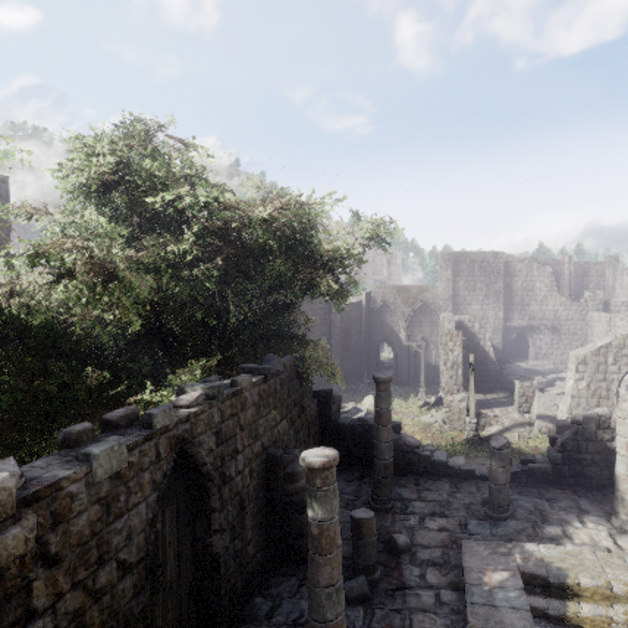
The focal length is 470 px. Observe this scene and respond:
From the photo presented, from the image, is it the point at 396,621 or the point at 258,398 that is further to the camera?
the point at 258,398

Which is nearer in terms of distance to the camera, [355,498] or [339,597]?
[339,597]

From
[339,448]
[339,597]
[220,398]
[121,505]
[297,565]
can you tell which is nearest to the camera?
[121,505]

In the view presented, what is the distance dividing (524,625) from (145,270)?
1038 centimetres

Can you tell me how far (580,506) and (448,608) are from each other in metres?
6.51

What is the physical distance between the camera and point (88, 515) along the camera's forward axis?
6496 millimetres

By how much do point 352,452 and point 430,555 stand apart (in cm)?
561

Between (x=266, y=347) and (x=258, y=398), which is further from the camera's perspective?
(x=266, y=347)

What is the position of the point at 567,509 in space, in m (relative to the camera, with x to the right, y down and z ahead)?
(7.63, 5.84, 13.94)

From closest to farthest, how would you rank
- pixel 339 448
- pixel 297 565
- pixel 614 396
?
pixel 297 565
pixel 339 448
pixel 614 396

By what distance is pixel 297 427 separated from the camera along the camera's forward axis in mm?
14302

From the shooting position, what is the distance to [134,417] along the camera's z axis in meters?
8.20

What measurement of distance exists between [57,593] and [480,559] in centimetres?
896

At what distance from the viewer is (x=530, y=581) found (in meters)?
10.7

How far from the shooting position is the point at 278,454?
472 inches

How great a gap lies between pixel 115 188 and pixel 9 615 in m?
9.27

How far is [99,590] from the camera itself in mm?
6753

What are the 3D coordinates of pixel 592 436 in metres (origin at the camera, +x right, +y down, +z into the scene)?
(9.27, 4.06, 15.09)

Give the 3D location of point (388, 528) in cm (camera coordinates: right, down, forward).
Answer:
(216, 593, 1365)

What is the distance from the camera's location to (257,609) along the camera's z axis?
10765mm

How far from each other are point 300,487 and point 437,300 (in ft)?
122

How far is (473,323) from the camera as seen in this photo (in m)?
36.6

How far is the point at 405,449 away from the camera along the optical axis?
17020 millimetres
